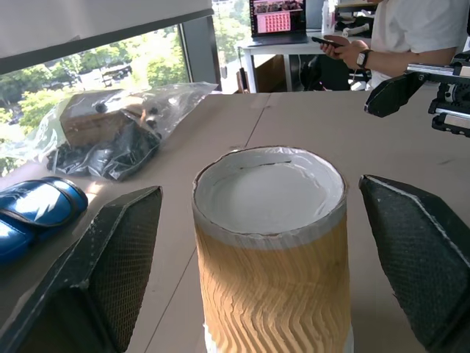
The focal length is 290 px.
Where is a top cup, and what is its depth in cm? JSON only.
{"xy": [270, 249], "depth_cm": 8.3}
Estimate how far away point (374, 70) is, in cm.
105.0
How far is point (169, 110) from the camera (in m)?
0.596
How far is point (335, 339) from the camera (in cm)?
10.4
